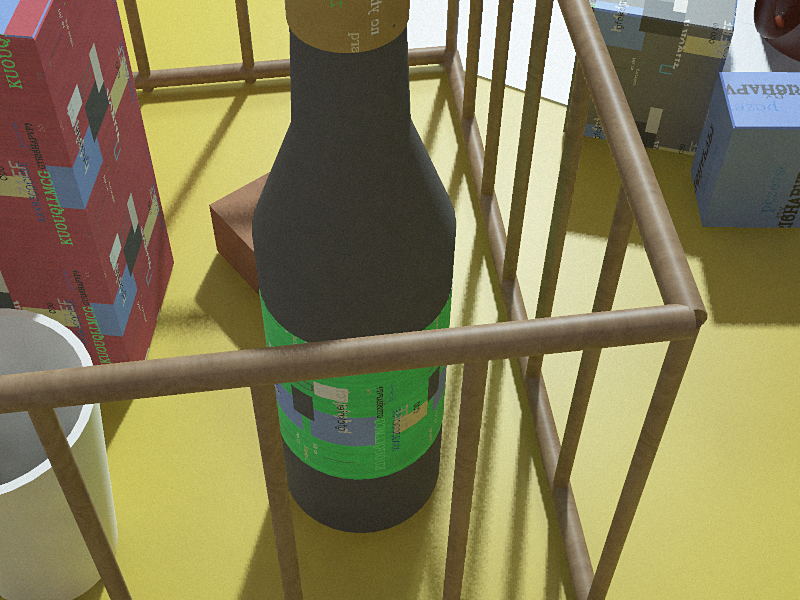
Could you estimate how far pixel (x=601, y=491) is from the camera?
Answer: 44.7 cm.
Could you estimate how far pixel (x=9, y=584) is from the camera?
Answer: 39.4 cm.
Could you estimate how far pixel (x=614, y=111) is from the camera?
Answer: 31.6 cm.
Could you estimate how far pixel (x=244, y=597) is from the camera?
Answer: 41.9 cm.
